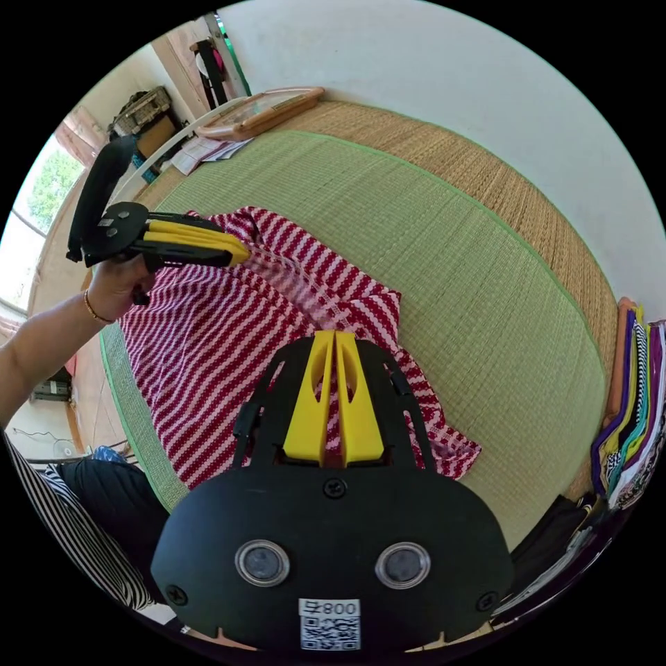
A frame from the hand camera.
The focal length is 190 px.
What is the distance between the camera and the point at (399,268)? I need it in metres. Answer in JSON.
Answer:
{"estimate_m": 0.184}
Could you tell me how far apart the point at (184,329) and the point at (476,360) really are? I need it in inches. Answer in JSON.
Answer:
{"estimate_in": 12.8}
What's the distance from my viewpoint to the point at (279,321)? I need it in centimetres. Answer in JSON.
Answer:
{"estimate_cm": 17.6}
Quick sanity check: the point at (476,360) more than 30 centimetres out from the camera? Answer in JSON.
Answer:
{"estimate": false}
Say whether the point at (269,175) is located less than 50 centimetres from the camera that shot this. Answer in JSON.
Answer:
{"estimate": true}
